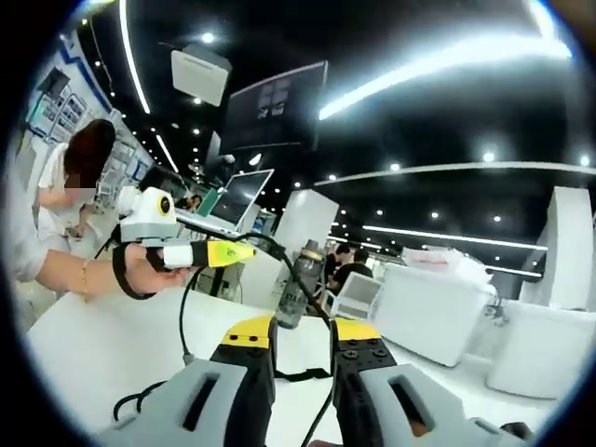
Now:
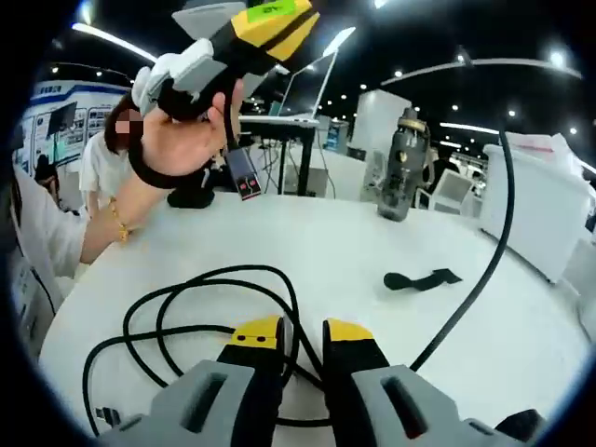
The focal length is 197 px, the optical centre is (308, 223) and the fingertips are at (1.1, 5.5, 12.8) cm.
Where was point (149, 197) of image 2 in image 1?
[114, 289]
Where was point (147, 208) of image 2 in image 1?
[109, 291]
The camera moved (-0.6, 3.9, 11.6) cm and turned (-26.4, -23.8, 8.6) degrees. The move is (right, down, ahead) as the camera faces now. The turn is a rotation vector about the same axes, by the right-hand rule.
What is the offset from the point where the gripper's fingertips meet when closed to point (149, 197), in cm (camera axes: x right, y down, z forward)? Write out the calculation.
Match in image 1: (114, 289)
Lens distortion: too large to triangulate
Estimated depth ~ 14.7 cm
Right of the camera ~ -15.8 cm
Down from the camera ~ -2.6 cm
From the fingertips = (right, down, depth) - fingertips = (-15.8, -2.6, 14.7) - (1.1, 5.5, 12.8) = (-16.9, -8.1, 1.9) cm
Is that point where the fingertips would close? no
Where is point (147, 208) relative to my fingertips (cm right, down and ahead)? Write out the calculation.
Match in image 1: (109, 291)
Lens distortion: too large to triangulate
Estimated depth ~ 15.6 cm
Right of the camera ~ -17.0 cm
Down from the camera ~ -1.6 cm
From the fingertips = (right, down, depth) - fingertips = (-17.0, -1.6, 15.6) - (1.1, 5.5, 12.8) = (-18.1, -7.1, 2.8) cm
Is that point where the fingertips would close? no
